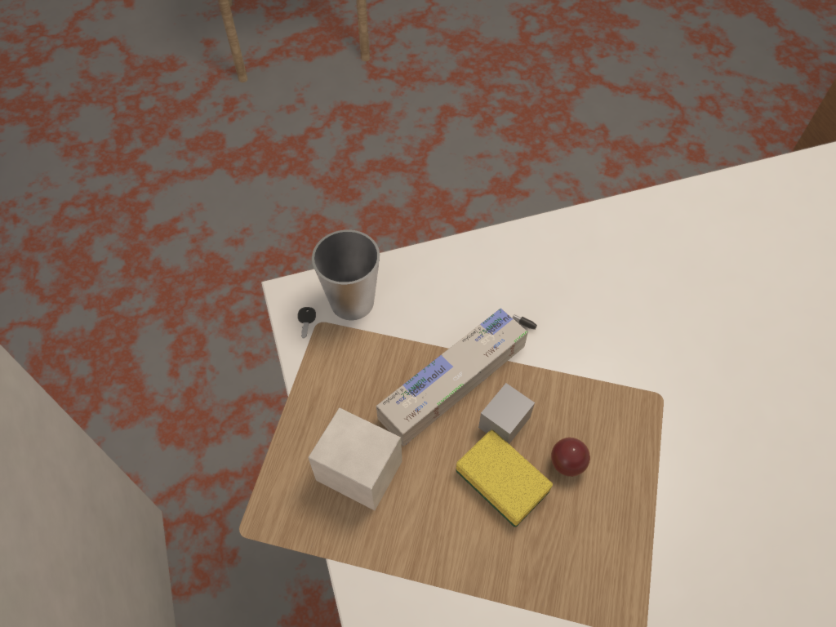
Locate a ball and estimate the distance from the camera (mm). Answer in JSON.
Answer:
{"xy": [570, 456], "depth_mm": 796}

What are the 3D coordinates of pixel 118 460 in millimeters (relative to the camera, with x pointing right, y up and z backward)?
(-644, -315, -1581)

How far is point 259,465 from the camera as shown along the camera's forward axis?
61.93 inches

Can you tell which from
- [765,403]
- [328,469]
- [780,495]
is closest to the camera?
[328,469]

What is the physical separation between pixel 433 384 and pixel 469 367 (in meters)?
0.05

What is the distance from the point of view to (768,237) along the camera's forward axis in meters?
1.01

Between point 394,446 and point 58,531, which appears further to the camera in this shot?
point 58,531

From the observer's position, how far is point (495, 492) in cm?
79.2

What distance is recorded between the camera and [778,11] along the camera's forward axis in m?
2.40

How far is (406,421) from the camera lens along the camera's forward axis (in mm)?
823

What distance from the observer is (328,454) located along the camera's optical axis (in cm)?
76.6

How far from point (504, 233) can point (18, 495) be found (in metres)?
0.69

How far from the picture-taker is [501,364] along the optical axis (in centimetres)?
89.8

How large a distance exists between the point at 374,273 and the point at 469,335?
0.14 metres

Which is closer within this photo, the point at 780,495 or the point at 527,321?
the point at 780,495

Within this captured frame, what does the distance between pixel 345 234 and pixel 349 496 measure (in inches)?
12.20

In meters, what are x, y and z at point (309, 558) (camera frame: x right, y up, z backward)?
(-0.216, -0.489, -1.470)

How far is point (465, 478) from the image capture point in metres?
0.82
